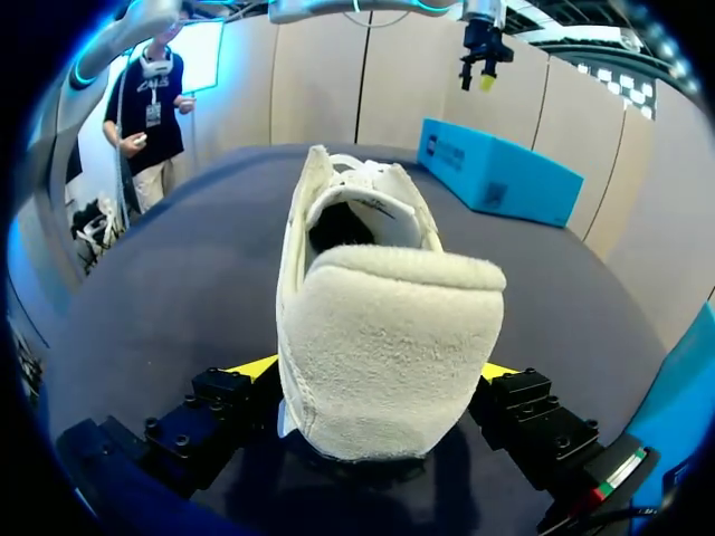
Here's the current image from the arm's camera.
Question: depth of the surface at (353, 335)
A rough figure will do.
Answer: Its depth is about 6 centimetres.

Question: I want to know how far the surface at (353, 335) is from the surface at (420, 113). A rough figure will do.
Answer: Straight line: 181 centimetres.

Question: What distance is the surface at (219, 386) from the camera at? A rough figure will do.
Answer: Depth: 6 centimetres.

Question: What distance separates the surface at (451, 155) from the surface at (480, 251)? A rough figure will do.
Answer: That's roughly 27 centimetres.

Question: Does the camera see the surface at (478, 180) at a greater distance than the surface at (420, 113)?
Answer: no

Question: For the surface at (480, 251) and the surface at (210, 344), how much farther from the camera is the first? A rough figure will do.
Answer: Around 14 centimetres deeper.

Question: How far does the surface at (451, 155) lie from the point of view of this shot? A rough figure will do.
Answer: About 43 centimetres.

